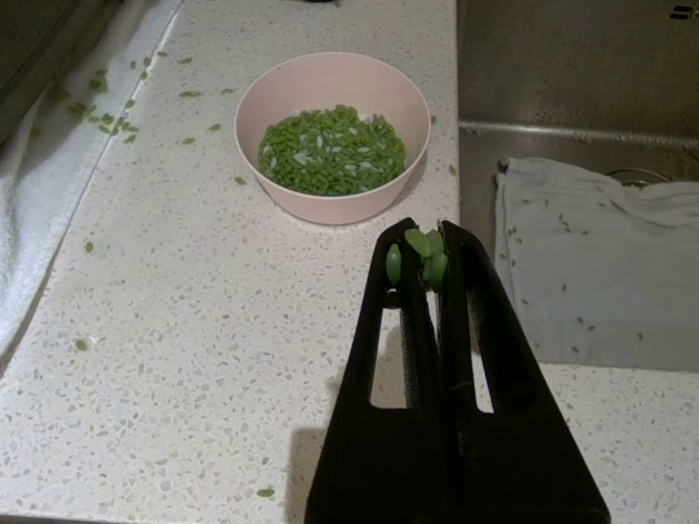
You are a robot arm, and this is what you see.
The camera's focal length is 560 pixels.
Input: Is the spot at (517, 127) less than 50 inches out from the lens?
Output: yes
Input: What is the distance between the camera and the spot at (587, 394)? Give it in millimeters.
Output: Around 280 millimeters.
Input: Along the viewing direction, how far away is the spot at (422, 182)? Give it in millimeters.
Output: Its depth is about 361 millimeters.
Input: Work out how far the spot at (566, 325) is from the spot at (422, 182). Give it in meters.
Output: Straight line: 0.250 meters.
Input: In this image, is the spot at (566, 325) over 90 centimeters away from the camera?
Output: no
